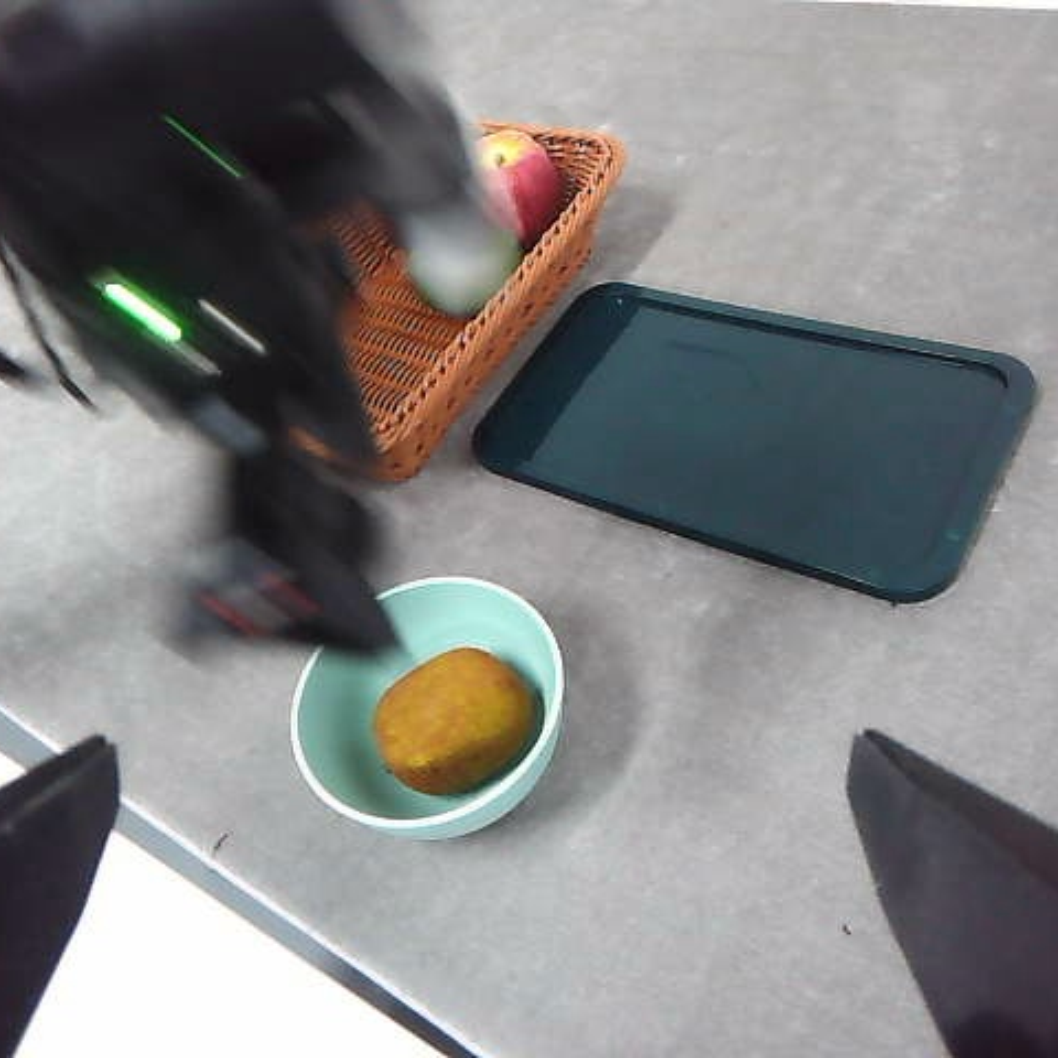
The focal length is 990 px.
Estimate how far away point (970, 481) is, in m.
0.479
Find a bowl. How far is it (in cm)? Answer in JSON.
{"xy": [338, 748], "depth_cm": 44.2}
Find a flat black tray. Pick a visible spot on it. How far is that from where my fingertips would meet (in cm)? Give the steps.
Where the fingertips would meet: pixel (491, 764), depth ~ 12.3 cm
Flat black tray: pixel (763, 428), depth ~ 53.3 cm
Forward = object depth - fingertip depth = 53.3 - 12.3 = 41.0 cm
Right of the fingertips ~ 14.9 cm
Down from the fingertips ~ -8.2 cm
Total distance = sqrt(forward**2 + right**2 + down**2) = sqrt(41.0**2 + 14.9**2 + (-8.2)**2) = 44.4 cm
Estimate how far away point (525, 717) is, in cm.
43.3
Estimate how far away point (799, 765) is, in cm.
42.0
